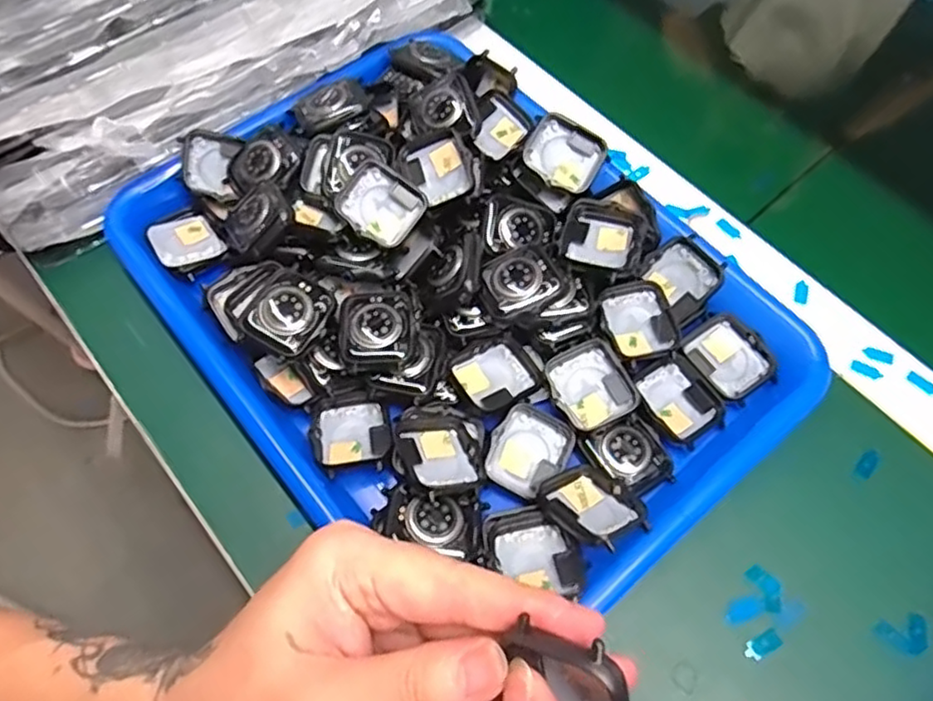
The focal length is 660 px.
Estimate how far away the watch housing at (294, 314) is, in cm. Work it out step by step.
Endpoints: (314, 280), (264, 348)
Actual size ≈ 4.2 cm
Size in the image = sqrt((314 - 264)^2 + (348 - 280)^2) = 84 px
Depth = focal length * actual size / size in the image = 660 * 4.2 / 84 = 33.0 cm
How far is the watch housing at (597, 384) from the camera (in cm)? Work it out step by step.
Endpoints: (572, 347), (609, 423)
Actual size ≈ 4.3 cm
Size in the image = sqrt((609 - 572)^2 + (423 - 347)^2) = 85 px
Depth = focal length * actual size / size in the image = 660 * 4.3 / 85 = 33.4 cm
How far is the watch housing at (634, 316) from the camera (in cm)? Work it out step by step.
Endpoints: (622, 284), (651, 358)
Actual size ≈ 4.2 cm
Size in the image = sqrt((651 - 622)^2 + (358 - 284)^2) = 79 px
Depth = focal length * actual size / size in the image = 660 * 4.2 / 79 = 35.1 cm
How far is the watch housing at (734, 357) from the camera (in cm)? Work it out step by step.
Endpoints: (702, 323), (757, 387)
Actual size ≈ 4.4 cm
Size in the image = sqrt((757 - 702)^2 + (387 - 323)^2) = 84 px
Depth = focal length * actual size / size in the image = 660 * 4.4 / 84 = 34.6 cm
